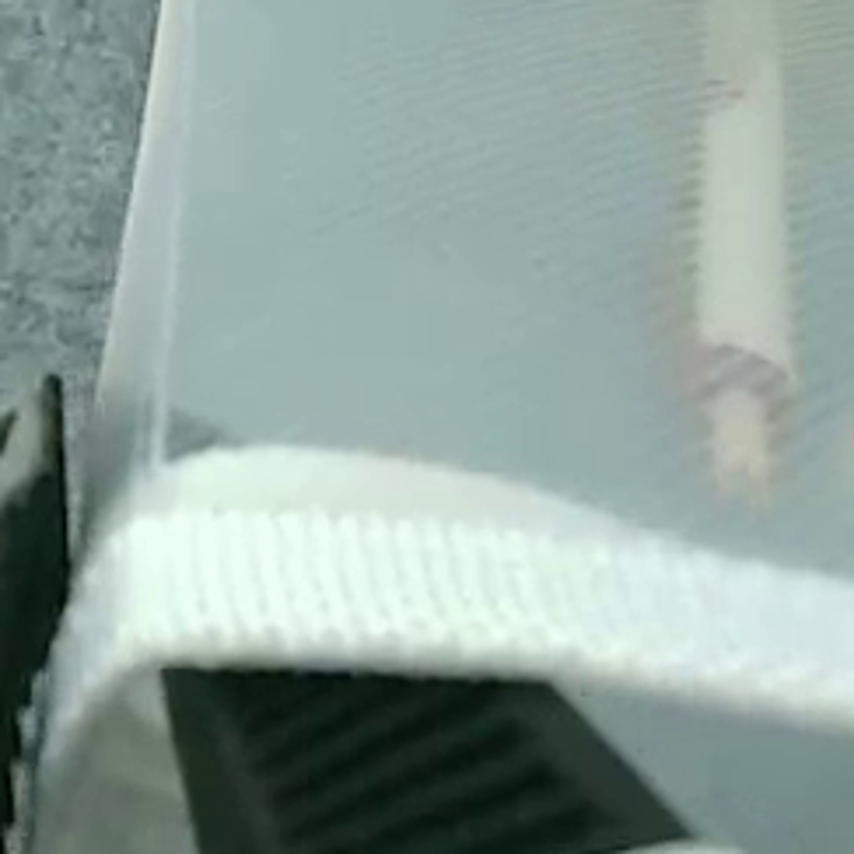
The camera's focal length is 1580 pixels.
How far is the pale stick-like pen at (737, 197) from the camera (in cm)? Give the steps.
Actual size ≈ 1.3 cm
Opposite edges: (696, 199), (787, 196)
Size in the image = √((787 - 696)² + (199 - 196)²) = 91 px
Depth = focal length × actual size / size in the image = 1580 × 1.3 / 91 = 22.6 cm
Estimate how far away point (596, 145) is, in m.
0.24
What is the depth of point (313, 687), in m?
0.10
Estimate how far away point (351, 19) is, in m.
0.25
